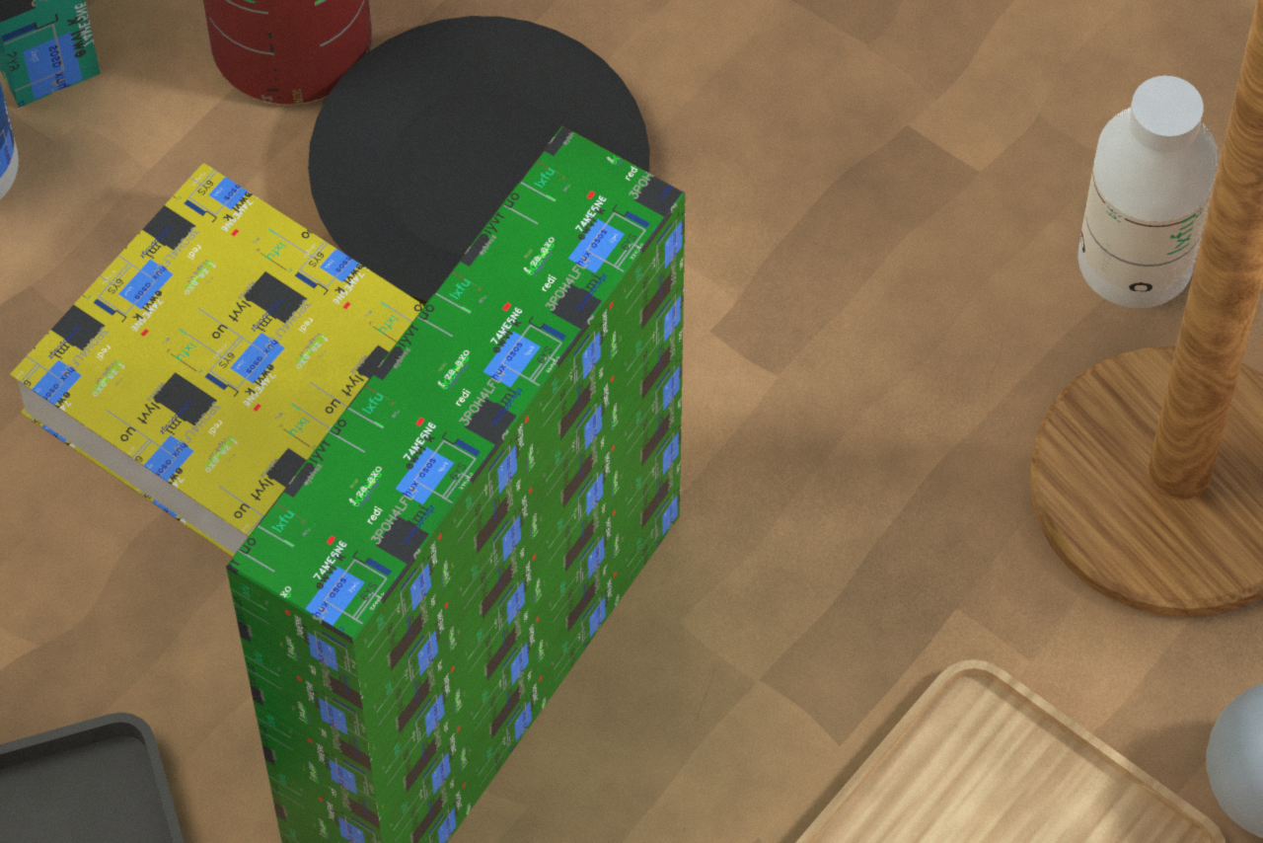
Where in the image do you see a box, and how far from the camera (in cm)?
(472, 509), 151.6 cm

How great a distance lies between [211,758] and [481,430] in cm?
29.7

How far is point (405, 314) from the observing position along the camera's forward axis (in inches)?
70.86

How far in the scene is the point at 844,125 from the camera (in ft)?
6.19

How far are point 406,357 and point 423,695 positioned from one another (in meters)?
0.14

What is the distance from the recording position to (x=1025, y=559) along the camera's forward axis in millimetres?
1783

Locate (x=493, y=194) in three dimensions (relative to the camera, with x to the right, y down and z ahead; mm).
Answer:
(-62, -102, 1865)

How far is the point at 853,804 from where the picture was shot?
67.96 inches

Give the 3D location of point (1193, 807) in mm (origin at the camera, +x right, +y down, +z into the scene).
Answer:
(232, 160, 1718)

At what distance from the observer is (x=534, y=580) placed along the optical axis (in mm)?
1638

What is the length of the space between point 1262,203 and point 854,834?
331 millimetres

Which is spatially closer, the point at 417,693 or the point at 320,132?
the point at 417,693

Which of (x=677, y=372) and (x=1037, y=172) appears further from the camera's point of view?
(x=1037, y=172)

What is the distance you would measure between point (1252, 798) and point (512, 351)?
378 millimetres

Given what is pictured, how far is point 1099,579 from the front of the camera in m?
1.76

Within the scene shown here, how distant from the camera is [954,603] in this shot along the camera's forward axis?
1.77 m

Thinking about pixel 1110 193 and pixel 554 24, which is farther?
pixel 554 24

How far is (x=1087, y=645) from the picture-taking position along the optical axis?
1.76 m
